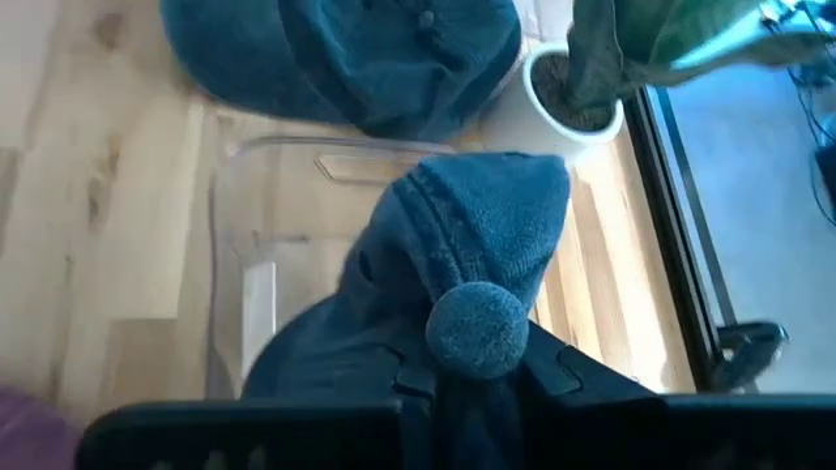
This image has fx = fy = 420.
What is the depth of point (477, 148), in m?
0.376
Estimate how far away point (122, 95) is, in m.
0.281
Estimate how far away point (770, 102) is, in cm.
233.1
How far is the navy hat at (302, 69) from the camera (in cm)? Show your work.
Physical size ≈ 23.8 cm
Edges: (187, 69), (508, 69)
Size in the image = 508 − 187 = 321 px
Depth = focal length × physical size / size in the image = 420 × 23.8 / 321 = 31.1 cm
